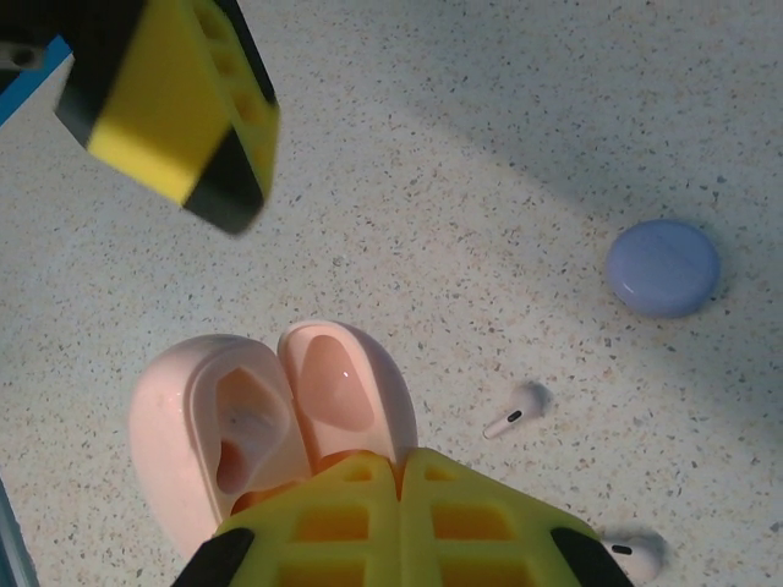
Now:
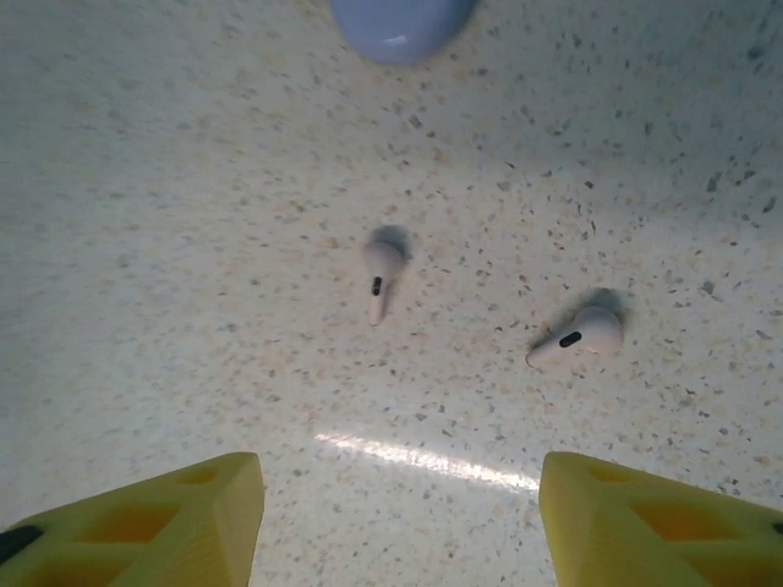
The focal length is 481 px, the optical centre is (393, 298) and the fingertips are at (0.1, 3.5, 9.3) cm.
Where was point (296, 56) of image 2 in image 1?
[560, 249]
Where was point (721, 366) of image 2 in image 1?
out of view
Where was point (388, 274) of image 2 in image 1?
[526, 415]
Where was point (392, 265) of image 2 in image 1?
[532, 412]
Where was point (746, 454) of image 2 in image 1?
out of view
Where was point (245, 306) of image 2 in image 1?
[400, 355]
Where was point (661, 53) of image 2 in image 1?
out of view
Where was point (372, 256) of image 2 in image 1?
[523, 396]
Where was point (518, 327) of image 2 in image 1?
[583, 515]
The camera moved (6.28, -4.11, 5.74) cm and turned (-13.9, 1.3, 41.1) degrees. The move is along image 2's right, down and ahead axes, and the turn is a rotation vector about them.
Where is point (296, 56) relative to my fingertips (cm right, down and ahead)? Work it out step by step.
In image 1: (560, 249)
Lens distortion: small
Corrected for the turn = (560, 249) rotated by (13.9, -1.3, -41.1) degrees = (441, 32)
Disparity in x = 441 - 296 = 145 px
Pixels from centre = 441 - 393 = 48 px
Depth = (focal length × move right - pixels from centre × move ahead) / disparity = (481 × 6.28 - 48 × 5.74) / 145 = (3020.68 - 275.52) / 145 = 2745.16 / 145 = 18.9 cm
Right of the camera = (x - centre x) × depth / focal length = (296 - 393) × 18.9 / 481 = -3.8 cm
Down from the camera = (y - centre y) × depth / focal length = (56 - 298) × 18.9 / 481 = -9.5 cm
Offset = (right, down, depth) - fingertips = (-3.8, -9.5, 18.9) - (0.1, 3.5, 9.3) = (-3.9, -13.0, 9.6) cm
Is that point where the fingertips would close? no
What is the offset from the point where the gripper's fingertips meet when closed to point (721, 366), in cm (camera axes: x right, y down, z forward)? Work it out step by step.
In image 1: out of view, so can't triangulate
Depth by eye ≈ 15.0 cm
Right of the camera ≈ 10.4 cm
Down from the camera ≈ 2.1 cm
Offset = (right, down, depth) - fingertips = (10.4, 2.1, 15.0) - (0.1, 3.5, 9.3) = (10.3, -1.4, 5.7) cm
Is that point where the fingertips would close? no
